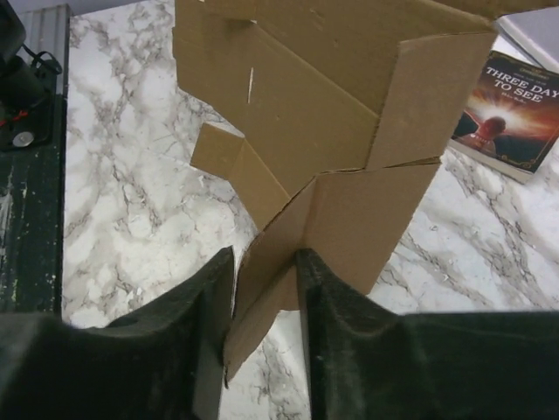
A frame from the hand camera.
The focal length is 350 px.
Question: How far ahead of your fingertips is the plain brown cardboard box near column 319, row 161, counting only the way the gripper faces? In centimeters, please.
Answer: Approximately 8 cm.

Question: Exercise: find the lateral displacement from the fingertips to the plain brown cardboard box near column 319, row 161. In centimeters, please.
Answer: Best guess: 3 cm right.

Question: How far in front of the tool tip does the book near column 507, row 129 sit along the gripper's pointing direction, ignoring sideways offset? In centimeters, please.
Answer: About 28 cm.

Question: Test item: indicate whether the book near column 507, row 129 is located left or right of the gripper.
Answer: Right.

